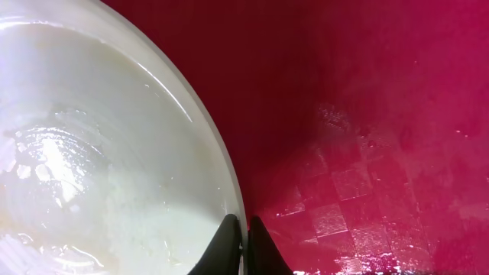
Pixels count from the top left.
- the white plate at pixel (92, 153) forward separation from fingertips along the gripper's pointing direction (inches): 0.9
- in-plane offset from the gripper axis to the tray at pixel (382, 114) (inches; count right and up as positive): (1.9, 1.7)
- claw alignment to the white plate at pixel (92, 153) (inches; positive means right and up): (-2.6, 0.8)
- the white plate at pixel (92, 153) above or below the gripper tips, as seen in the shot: above
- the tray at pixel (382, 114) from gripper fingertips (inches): 2.6
